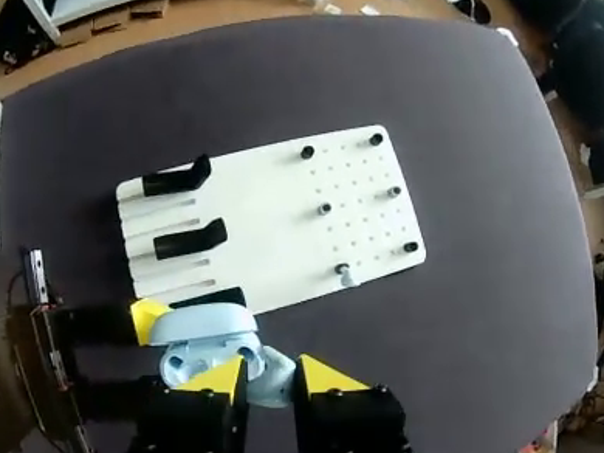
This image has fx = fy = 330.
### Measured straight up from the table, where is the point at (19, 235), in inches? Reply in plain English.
Its height is 0.0 inches.

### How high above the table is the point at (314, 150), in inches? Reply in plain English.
Its height is 0.7 inches.

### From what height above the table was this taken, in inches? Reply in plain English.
The camera is at 12.5 inches.

